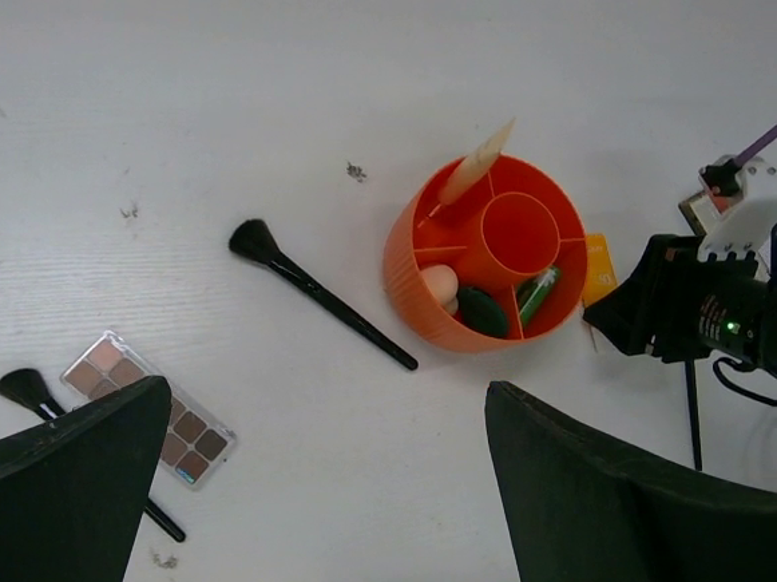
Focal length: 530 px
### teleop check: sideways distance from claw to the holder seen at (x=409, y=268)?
Around 52 millimeters right.

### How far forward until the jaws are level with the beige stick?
It's 241 millimeters.

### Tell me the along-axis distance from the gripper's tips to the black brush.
214 millimeters in the pointing direction.

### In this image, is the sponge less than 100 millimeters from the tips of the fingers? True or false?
False.

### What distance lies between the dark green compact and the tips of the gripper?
Distance is 261 millimeters.

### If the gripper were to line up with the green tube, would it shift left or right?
The green tube? right.

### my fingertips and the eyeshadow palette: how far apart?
The gap is 278 millimeters.

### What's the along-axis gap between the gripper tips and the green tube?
Still 208 millimeters.

